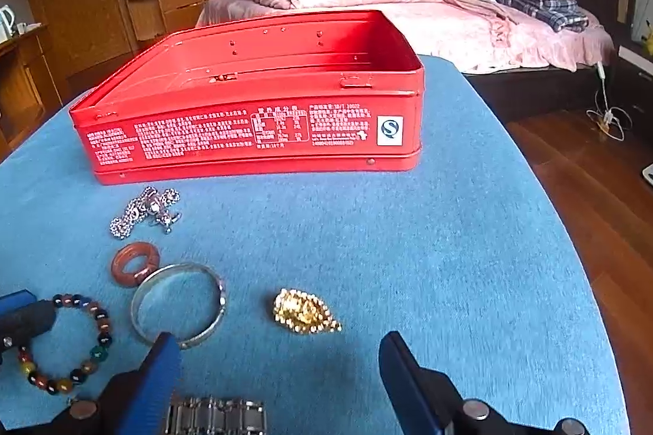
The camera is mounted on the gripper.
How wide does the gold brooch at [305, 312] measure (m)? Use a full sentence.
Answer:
The true width of the gold brooch at [305, 312] is 0.019 metres.
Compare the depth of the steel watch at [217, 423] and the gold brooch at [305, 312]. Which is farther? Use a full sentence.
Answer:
In terms of distance to the camera, between the steel watch at [217, 423] and the gold brooch at [305, 312] the larger belongs to the gold brooch.
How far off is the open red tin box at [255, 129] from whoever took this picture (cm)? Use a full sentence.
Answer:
The open red tin box at [255, 129] sits 21.6 centimetres from the camera.
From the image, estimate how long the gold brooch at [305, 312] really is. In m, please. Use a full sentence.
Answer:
The longest side of the gold brooch at [305, 312] is approximately 0.030 metres.
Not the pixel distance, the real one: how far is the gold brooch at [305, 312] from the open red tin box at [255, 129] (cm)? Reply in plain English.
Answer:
Straight-line distance, the gold brooch at [305, 312] to the open red tin box at [255, 129]: 12.2 centimetres.
